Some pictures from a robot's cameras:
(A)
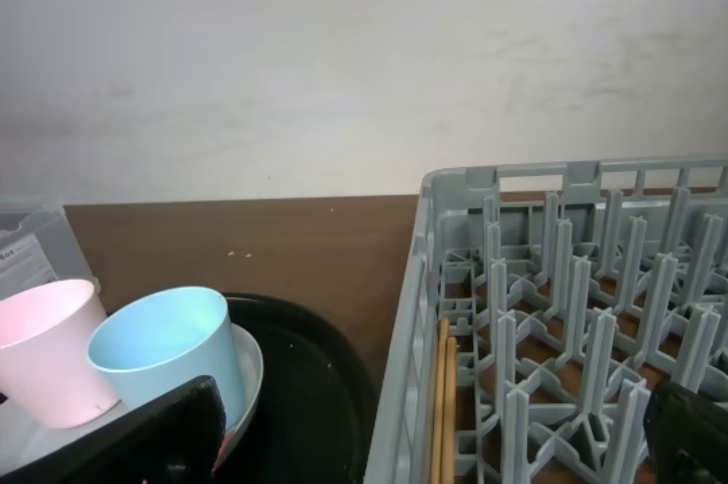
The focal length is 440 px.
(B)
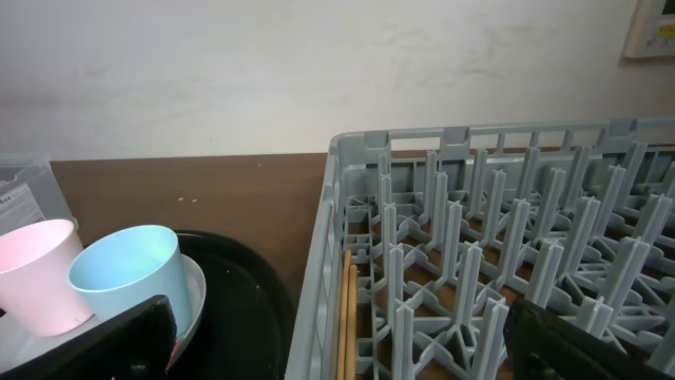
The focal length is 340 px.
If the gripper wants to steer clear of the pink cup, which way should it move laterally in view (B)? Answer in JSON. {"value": "right"}
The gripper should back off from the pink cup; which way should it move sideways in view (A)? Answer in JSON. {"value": "right"}
